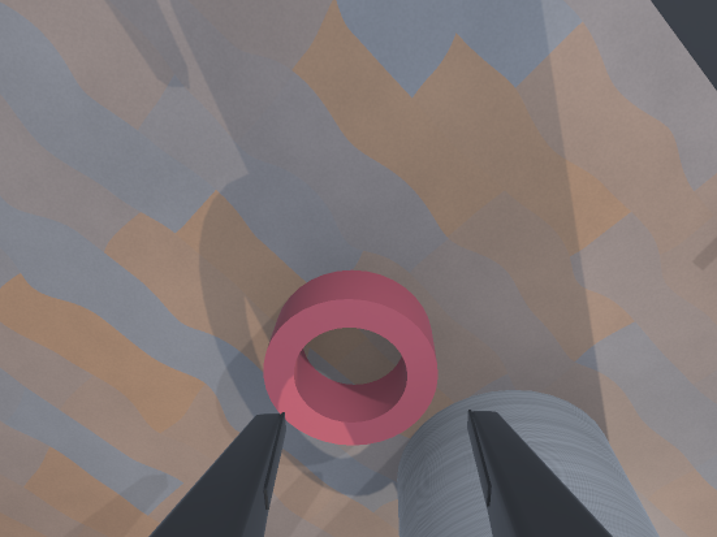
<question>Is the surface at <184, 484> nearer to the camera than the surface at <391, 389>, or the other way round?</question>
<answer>the surface at <391, 389></answer>
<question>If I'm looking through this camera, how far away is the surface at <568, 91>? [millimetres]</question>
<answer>roughly 145mm</answer>
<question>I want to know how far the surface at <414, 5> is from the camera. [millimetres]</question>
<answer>roughly 138mm</answer>
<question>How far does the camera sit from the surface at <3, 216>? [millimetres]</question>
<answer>roughly 164mm</answer>
